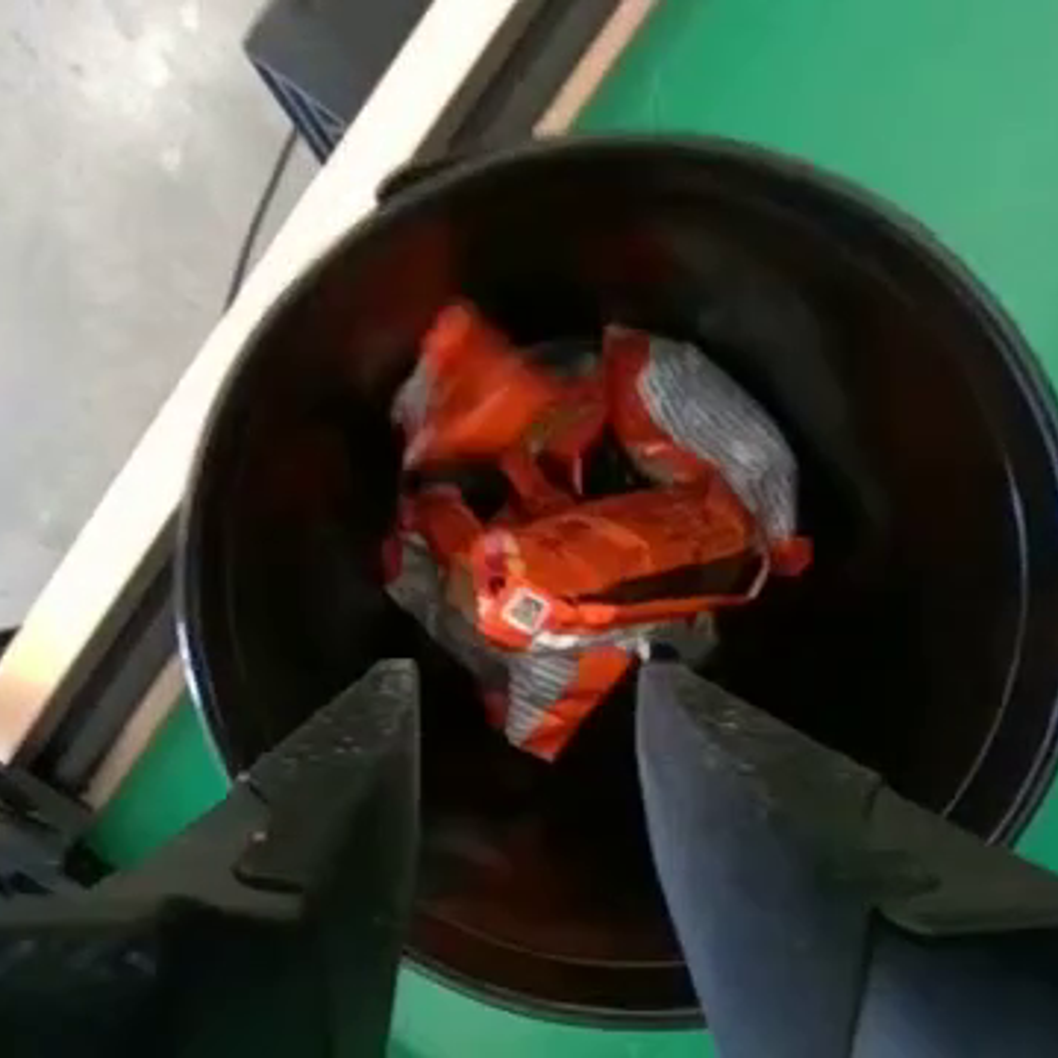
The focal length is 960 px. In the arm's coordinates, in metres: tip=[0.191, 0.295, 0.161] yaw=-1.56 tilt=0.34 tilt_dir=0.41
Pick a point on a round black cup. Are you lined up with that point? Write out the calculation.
Round black cup: at (695, 239)
Spot straight below the gripper: (557, 610)
Offset right in the image ≈ 0.027 m
Offset up in the image ≈ 0.072 m
Image right, in the arm's axes = (cos(yaw), sin(yaw)) = (cos(-1.56), sin(-1.56)) = (0.011, -1.000)
Image up, in the arm's axes = (-sin(yaw), cos(yaw)) = (1.000, 0.011)
Move = offset right × image right + offset up × image up = 0.027 × (0.011, -1.000) + 0.072 × (1.000, 0.011) = (0.072, -0.026) m
Goal = tip + move = (0.191, 0.295) + (0.072, -0.026) = (0.263, 0.269) m
Length of the move = √(0.072² + (-0.026)²) = 0.077 m
Lined up (within 0.02 m)? 0.077 ≥ 0.02, so no
